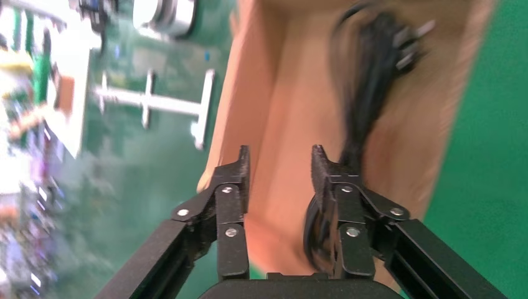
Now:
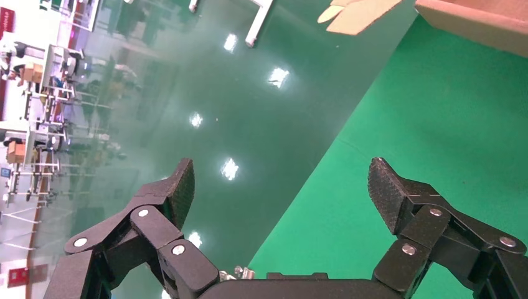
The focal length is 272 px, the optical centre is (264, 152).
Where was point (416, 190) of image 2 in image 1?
on the gripper
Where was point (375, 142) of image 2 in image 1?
hidden
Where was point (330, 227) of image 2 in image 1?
out of view
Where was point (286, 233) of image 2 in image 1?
out of view
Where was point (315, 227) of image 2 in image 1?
out of view
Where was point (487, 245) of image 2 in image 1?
on the gripper
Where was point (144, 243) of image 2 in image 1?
on the gripper
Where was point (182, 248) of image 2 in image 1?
on the gripper
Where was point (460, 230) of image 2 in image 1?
on the gripper
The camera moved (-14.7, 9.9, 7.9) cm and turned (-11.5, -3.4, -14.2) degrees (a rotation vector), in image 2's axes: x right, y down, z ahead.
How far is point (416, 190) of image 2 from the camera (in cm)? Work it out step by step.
Same point in image 1: it moves with the camera, so can't triangulate
Depth: about 12.0 cm
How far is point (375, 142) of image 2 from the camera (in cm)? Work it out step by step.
Same point in image 1: hidden, so can't triangulate
Depth: about 27.6 cm
